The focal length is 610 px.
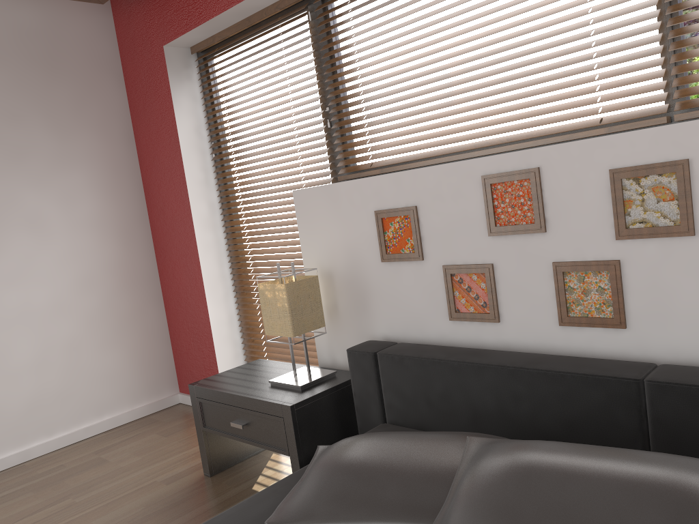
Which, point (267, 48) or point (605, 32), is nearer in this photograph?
point (605, 32)

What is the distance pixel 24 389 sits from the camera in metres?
3.23

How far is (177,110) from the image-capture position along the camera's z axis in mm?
3371

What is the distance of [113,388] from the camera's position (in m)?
3.58

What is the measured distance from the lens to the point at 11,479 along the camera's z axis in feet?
9.83

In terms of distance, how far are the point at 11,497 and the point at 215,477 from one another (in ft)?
3.18

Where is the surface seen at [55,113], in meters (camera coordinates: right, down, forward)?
(-1.64, -0.83, 3.39)

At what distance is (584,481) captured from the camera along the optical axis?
3.84 ft

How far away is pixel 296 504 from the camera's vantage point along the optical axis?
5.14 feet

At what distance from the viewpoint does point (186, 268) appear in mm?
3563

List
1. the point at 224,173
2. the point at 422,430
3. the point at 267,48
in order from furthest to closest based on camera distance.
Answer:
the point at 224,173, the point at 267,48, the point at 422,430

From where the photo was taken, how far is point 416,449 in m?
1.59

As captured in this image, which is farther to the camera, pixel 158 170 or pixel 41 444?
pixel 158 170

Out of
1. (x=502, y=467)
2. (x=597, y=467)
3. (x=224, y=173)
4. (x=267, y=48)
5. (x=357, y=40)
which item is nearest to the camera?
(x=597, y=467)

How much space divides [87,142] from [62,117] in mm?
184

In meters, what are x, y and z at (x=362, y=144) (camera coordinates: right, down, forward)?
(0.06, -0.52, 2.67)

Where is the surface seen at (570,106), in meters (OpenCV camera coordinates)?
(0.74, -0.52, 2.02)

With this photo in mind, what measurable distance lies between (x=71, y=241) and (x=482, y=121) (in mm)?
2398

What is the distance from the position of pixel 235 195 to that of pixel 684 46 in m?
2.40

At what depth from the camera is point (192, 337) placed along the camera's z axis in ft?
12.0

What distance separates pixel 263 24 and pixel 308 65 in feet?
1.17

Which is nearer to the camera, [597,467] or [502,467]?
[597,467]

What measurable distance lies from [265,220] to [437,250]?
1.33m
